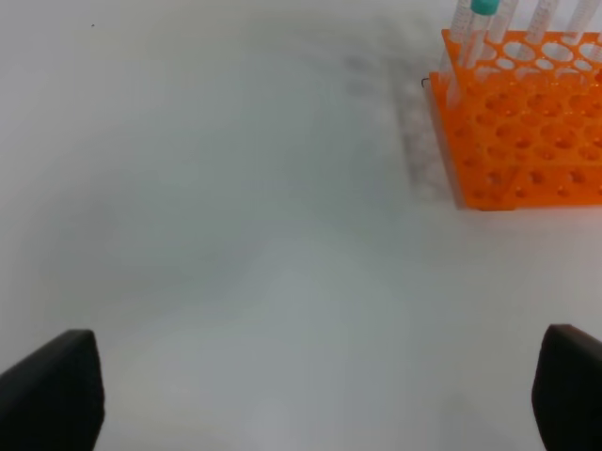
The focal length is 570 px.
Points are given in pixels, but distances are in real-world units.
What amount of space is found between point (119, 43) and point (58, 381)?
21.43 inches

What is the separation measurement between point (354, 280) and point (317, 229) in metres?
0.054

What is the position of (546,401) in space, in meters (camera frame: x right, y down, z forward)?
(0.050, 0.036, 0.120)

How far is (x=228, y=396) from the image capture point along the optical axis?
37.6 centimetres

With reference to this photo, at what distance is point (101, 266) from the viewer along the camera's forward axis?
425 millimetres

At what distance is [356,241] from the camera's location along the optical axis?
0.460 m

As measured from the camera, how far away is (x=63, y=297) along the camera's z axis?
408 millimetres

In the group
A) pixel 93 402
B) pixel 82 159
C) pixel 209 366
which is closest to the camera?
pixel 93 402

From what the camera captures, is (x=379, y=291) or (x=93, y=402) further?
(x=379, y=291)

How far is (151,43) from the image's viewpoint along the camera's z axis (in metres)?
0.586

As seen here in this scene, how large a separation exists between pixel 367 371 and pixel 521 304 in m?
0.136

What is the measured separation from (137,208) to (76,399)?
1.193 feet

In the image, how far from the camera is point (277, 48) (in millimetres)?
599

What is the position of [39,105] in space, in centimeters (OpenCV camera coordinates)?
(-24.1, -11.2, 52.0)

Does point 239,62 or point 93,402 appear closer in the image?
point 93,402

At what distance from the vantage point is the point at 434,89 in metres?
0.553

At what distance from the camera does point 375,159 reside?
1.689ft

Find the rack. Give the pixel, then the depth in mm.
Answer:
(526, 132), 473 mm
